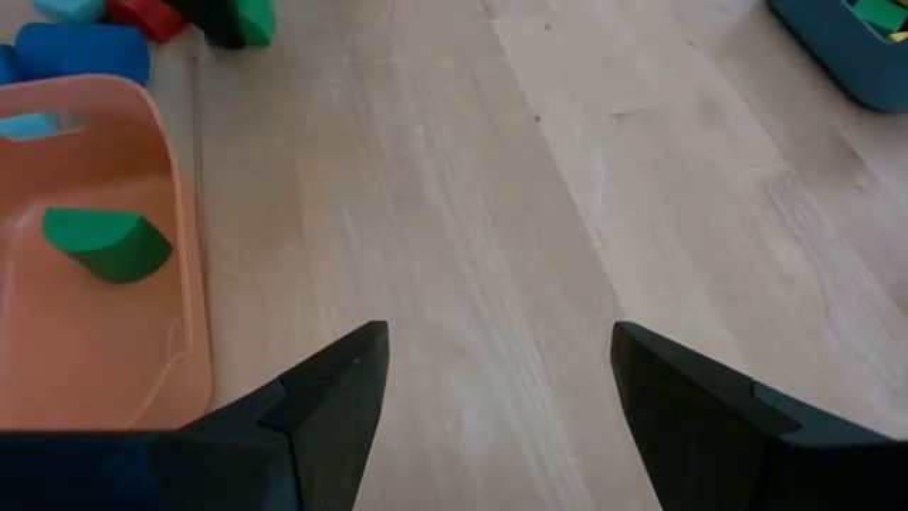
Input: Seen in this image, does the light blue block at x=26, y=127 lie left or right of the gripper?
A) left
B) right
Output: A) left
Input: what side of the red block at x=152, y=22 is the gripper on, horizontally speaking, in this image?
A) right
B) left
Output: A) right
Input: Thinking about the green half-round block at x=108, y=240, would the red block at x=152, y=22 need to go farther away from the camera or closer to the camera to end up in the same spot?
A) closer
B) farther
Output: A) closer
Input: where is the green half-round block at x=108, y=240 relative to the light blue block at x=26, y=127 in camera left/right, up/down, forward/back terms?
A) left 4.1 cm, up 4.8 cm, back 0.8 cm
B) left 4.1 cm, down 4.8 cm, back 0.8 cm
C) right 4.1 cm, down 4.8 cm, back 0.8 cm
D) right 4.1 cm, up 4.8 cm, back 0.8 cm
Output: C) right 4.1 cm, down 4.8 cm, back 0.8 cm
Input: with the red block at x=152, y=22 as reference, is the light blue block at x=26, y=127 up or down in the image
A) up
B) down
Output: B) down
